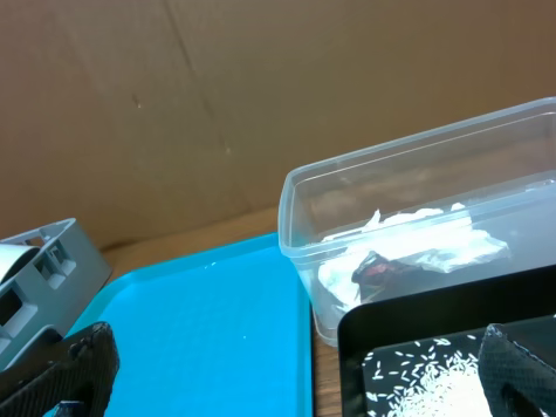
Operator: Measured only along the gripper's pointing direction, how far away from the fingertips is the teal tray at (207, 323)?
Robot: 25.2 cm
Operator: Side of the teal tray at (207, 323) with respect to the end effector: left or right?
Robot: left
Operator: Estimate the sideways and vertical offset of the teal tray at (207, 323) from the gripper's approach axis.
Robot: 9.9 cm to the left; 22.1 cm down
